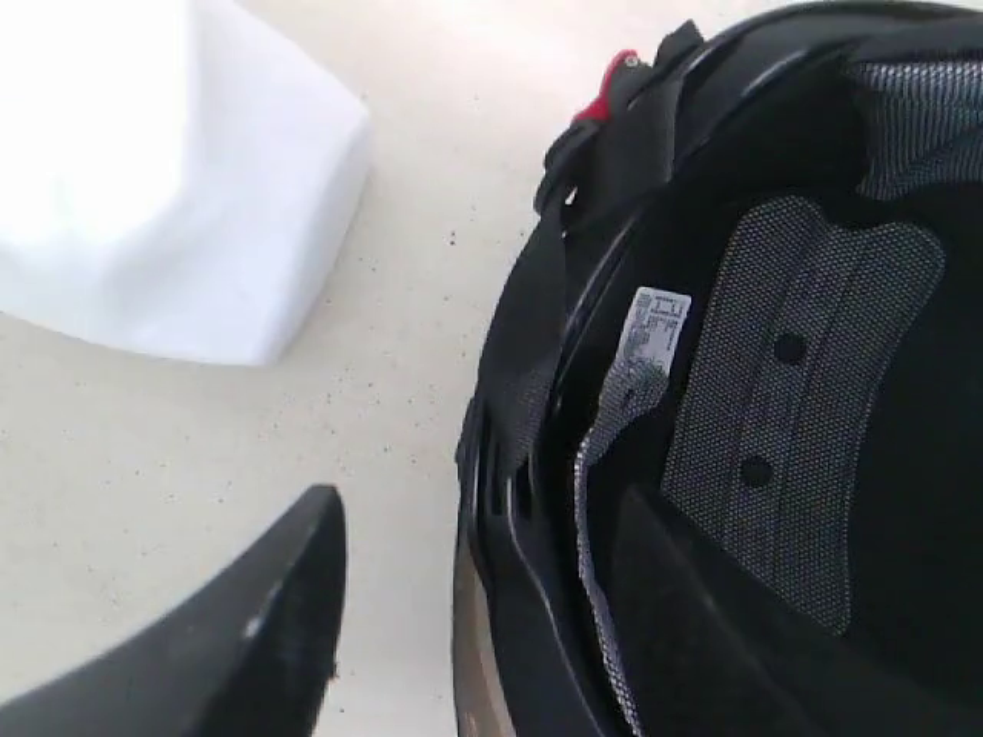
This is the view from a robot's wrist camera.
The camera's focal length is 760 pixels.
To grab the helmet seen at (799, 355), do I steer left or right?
I'd say right.
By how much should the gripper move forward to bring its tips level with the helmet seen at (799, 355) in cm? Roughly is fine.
Roughly 18 cm.
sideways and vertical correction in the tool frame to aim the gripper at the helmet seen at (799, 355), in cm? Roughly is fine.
You'd move 13 cm right and 4 cm down.
